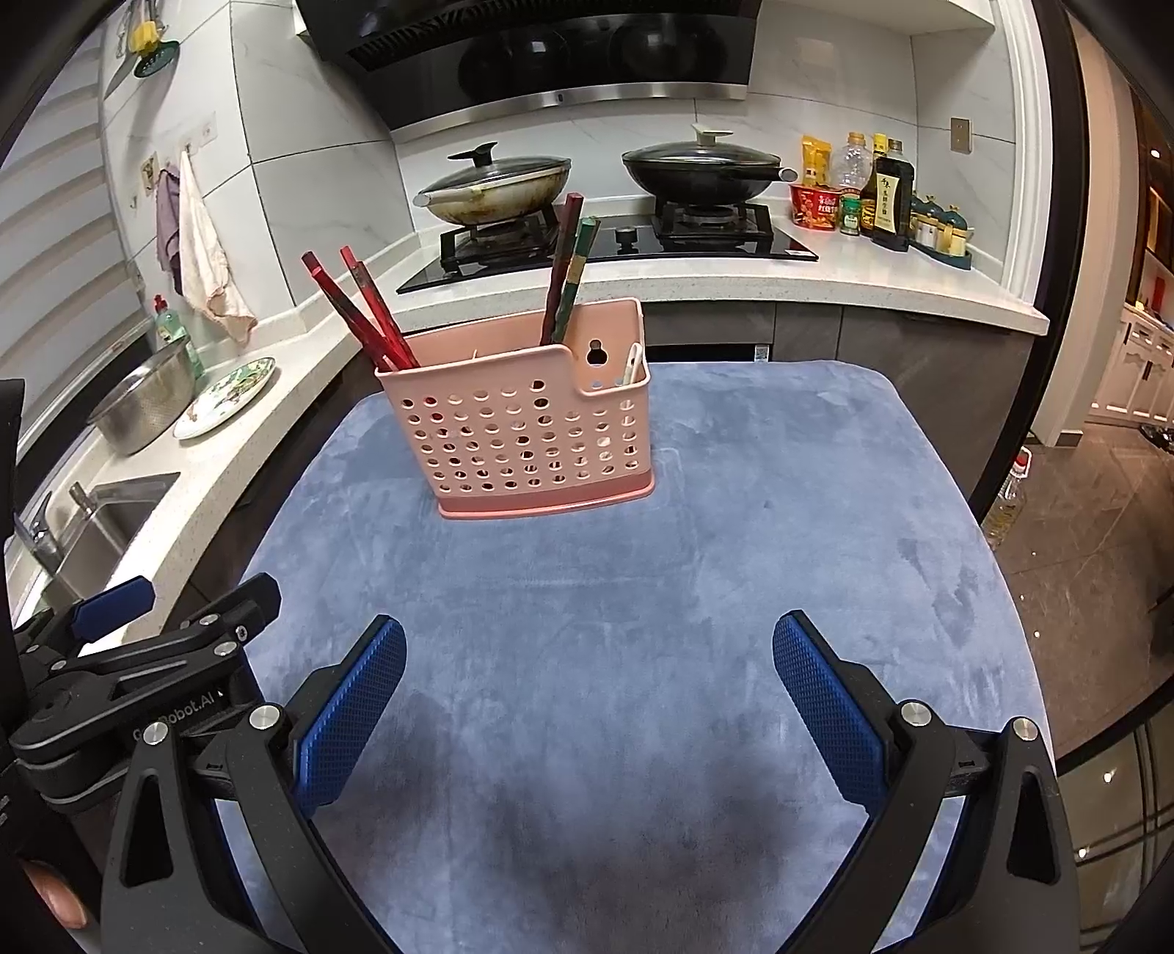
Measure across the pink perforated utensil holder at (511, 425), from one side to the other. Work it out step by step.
Real size ~ 15.8 cm
Edge pixels: (505, 316), (533, 514)
Apparent size = sqrt((533 - 505)**2 + (514 - 316)**2) = 200 px
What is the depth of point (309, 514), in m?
0.405
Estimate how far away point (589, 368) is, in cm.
34.5
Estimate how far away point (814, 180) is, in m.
0.851
